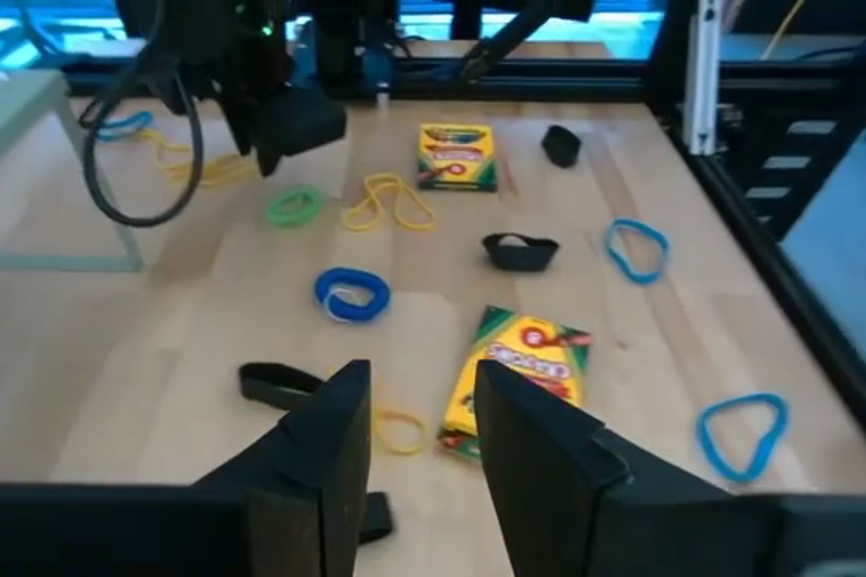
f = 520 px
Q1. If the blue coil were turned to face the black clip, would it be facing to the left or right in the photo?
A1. Right.

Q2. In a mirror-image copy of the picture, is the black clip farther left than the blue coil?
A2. Yes.

